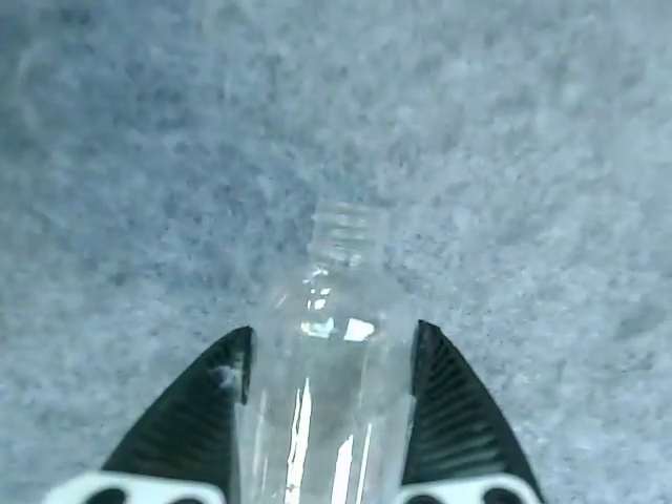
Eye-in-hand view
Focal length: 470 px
From the camera's point of view, is the surface at column 616, row 480 more than 4 inches away?
yep
depth from camera for the surface at column 83, row 160
In inches, please. Tell me briefly.
I'd say 4.7 inches.
How far into the scene is the surface at column 403, row 198, counting from the camera? In inches, please. Tell me briefly.
The surface at column 403, row 198 sits about 4.9 inches away.
Please tell me the depth of the surface at column 615, row 162 as seen from the camera. In inches, please. Tell me briefly.
Depth: 4.9 inches.
What's the distance to the surface at column 192, row 284 from the camera position? In inches, please. Tell me briefly.
5.2 inches.
Estimate depth: the surface at column 455, row 239. In inches, please. Tell me briefly.
Close to 5.1 inches.
Report the point-to-point distance between the surface at column 643, row 274 and the surface at column 403, row 198. In inches, please. Tell me briefly.
Approximately 2.9 inches.
Please estimate how far the surface at column 615, row 162 lies from the surface at column 192, row 284. In inches, please. Tell me briefly.
Best guess: 4.6 inches.
